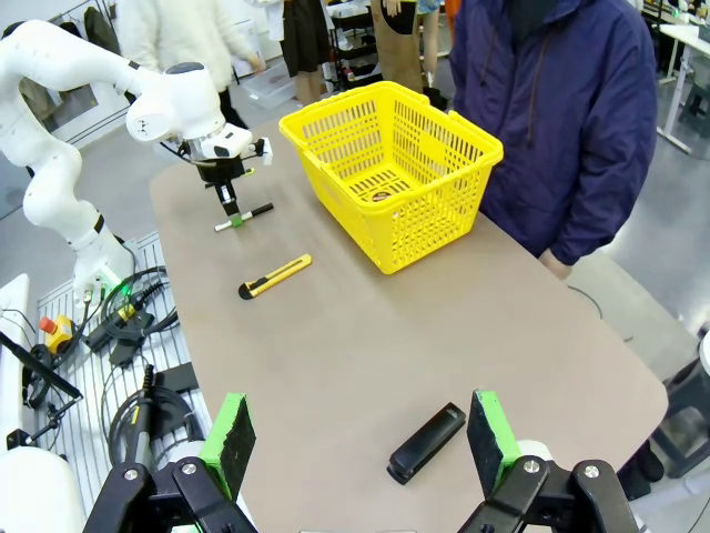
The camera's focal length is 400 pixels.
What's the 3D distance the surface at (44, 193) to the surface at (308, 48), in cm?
188.0 cm
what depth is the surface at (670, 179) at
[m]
2.066 m
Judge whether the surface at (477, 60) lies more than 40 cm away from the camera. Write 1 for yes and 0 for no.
1
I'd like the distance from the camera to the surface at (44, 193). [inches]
26.3 in
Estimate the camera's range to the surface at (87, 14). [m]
2.558 m
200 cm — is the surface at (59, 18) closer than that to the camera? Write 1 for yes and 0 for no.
0
